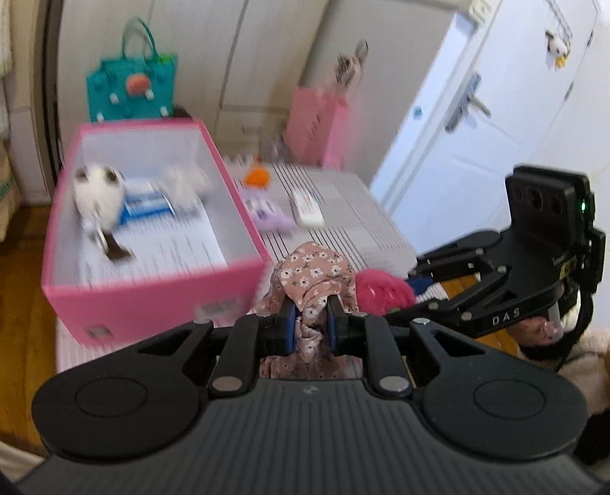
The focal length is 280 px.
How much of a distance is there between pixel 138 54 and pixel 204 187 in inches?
32.35

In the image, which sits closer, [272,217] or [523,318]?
[523,318]

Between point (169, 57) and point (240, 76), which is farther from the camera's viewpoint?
point (240, 76)

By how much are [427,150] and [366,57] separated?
0.39 meters

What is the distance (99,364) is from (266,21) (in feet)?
3.98

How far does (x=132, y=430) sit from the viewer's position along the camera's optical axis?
1.48 inches

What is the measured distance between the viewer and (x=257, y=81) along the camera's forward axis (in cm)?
107.9

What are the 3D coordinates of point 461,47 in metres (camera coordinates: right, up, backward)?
(0.430, 0.530, -0.581)

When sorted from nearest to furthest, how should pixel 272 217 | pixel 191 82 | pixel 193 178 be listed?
pixel 193 178 → pixel 272 217 → pixel 191 82

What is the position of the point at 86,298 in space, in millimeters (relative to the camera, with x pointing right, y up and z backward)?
(-169, -48, -164)

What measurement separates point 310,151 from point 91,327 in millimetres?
934

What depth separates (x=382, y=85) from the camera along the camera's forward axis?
786 millimetres

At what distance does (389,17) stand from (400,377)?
1019 millimetres

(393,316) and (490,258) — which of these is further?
(490,258)

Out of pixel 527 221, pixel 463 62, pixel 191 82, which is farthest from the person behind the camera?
pixel 191 82

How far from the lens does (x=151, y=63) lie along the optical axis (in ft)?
2.36

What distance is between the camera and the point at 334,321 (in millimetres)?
113

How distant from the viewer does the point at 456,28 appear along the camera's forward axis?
20.98 inches

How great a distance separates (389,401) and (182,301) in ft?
0.71

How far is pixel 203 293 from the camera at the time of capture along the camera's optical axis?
0.768 ft

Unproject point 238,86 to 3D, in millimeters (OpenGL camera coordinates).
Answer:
(-293, 628, -1052)

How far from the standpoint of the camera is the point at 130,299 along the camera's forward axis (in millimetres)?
192

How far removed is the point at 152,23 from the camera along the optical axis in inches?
26.49
